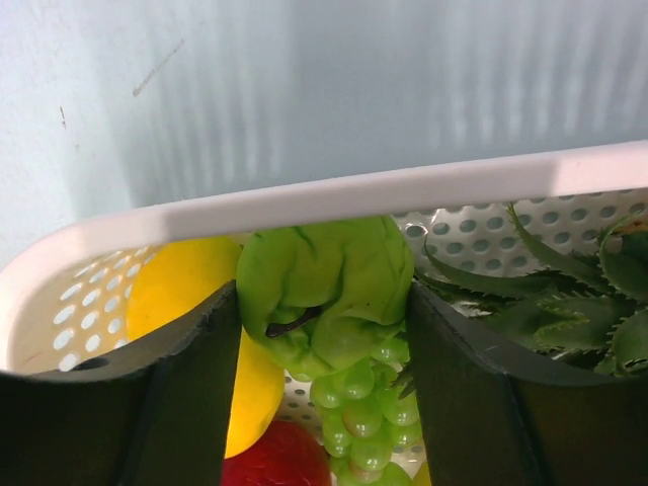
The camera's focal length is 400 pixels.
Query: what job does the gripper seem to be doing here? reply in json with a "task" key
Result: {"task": "picking up a green pepper-like item from a basket or putting it in"}
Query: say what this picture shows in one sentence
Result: a dark two-fingered gripper is holding a wrinkly green pepper-like item over a pale basket of colorful produce.
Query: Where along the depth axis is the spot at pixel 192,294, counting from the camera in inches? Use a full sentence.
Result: Along the camera's viewing axis, the spot at pixel 192,294 is 6.1 inches out.
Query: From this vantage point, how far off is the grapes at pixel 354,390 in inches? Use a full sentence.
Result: The camera is separated from the grapes at pixel 354,390 by 6.7 inches.
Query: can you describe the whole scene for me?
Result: a pale plastic basket with holes in it sits against a light bluish surface. inside are green grapes, something smooth and yellow, something shiny and red, and spiky green leaves on the right. two dark gripper fingers have hold of a crinkled green pepper-like item in the middle.
